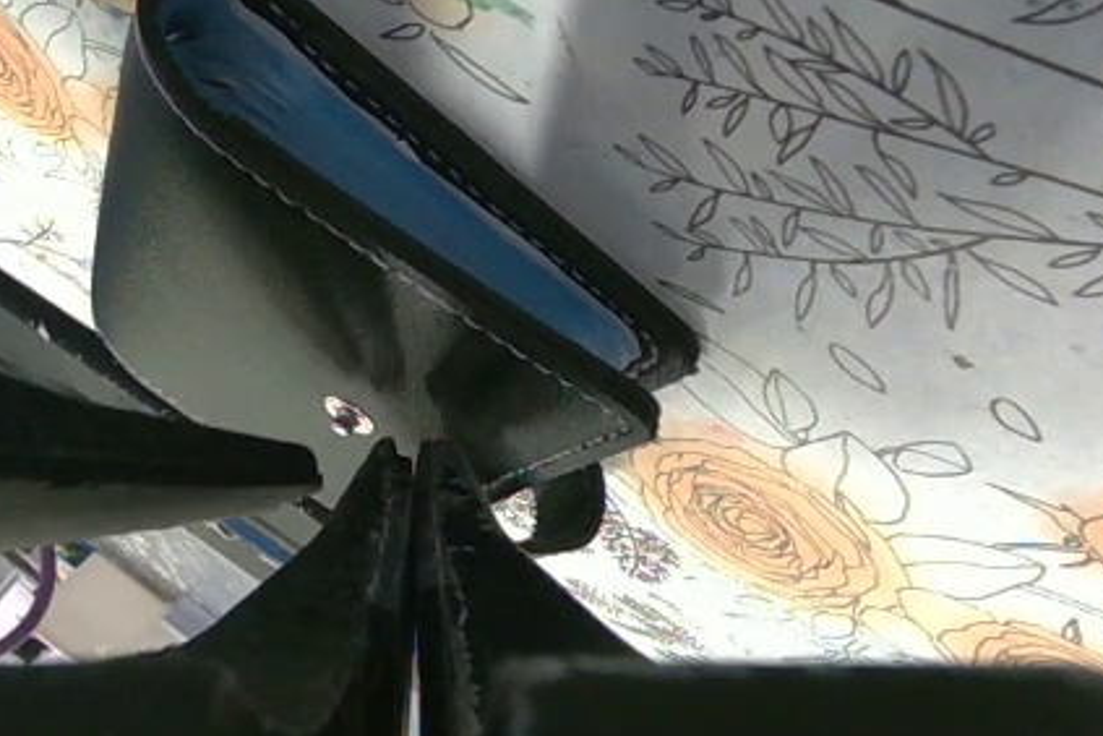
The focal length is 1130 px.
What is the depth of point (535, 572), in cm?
9.8
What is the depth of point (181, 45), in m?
0.123
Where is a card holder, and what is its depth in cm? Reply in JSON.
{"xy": [345, 293], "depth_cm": 13.3}
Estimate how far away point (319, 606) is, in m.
0.091
